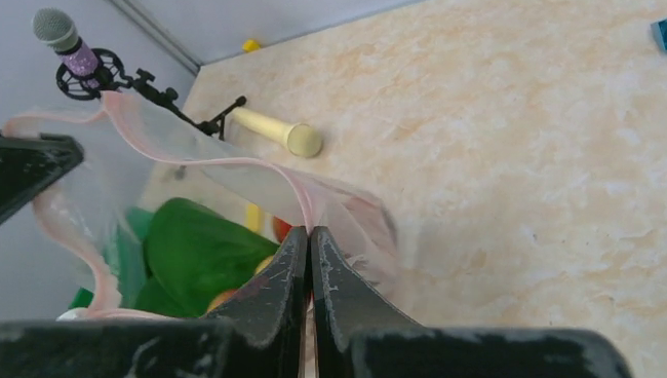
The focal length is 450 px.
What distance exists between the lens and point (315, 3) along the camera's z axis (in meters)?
0.802

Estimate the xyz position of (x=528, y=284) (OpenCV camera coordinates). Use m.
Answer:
(0.182, 0.088, 0.420)

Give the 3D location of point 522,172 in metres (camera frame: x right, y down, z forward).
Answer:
(0.202, -0.018, 0.477)

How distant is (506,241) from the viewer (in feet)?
1.477

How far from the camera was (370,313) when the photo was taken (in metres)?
0.080

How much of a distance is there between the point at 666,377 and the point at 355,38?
609mm

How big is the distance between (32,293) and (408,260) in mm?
676

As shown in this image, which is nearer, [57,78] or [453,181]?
[453,181]

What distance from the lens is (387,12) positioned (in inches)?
28.89

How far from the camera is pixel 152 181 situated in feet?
0.777

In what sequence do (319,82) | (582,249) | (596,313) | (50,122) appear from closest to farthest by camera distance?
(50,122) → (596,313) → (582,249) → (319,82)

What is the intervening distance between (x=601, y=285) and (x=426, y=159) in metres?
0.233

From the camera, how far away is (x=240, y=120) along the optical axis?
2.546 ft

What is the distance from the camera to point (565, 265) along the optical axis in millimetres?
412

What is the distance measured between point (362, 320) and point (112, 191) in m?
0.207

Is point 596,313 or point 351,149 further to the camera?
point 351,149

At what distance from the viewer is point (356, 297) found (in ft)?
0.288
